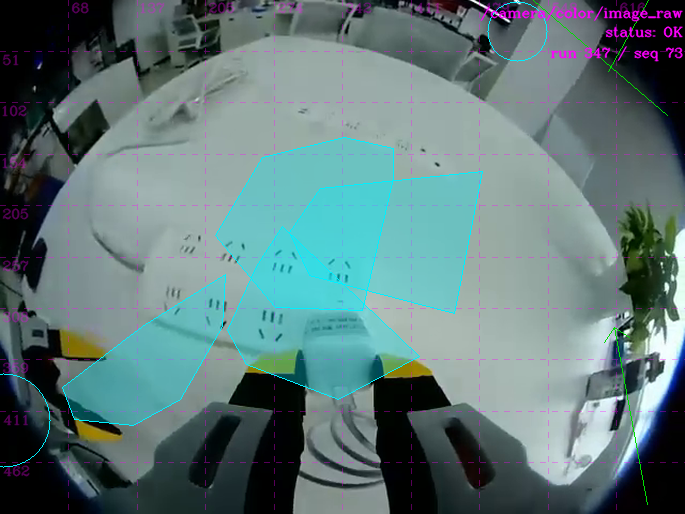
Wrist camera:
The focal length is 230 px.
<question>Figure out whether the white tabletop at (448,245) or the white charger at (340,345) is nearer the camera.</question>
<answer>The white charger.</answer>
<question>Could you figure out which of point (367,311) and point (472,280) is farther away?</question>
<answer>Point (472,280).</answer>
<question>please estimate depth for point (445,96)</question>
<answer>45.9 cm.</answer>
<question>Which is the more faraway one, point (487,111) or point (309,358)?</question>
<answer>Point (487,111).</answer>
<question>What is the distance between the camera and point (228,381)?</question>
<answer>15.0 cm.</answer>
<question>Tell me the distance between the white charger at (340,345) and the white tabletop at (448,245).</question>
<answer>19.4 cm.</answer>
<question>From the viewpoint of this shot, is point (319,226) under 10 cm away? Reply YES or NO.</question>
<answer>NO.</answer>
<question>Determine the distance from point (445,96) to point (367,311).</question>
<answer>61.3 cm.</answer>
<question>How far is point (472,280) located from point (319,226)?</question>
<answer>18.1 cm.</answer>
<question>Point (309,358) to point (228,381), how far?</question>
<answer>10.9 cm.</answer>
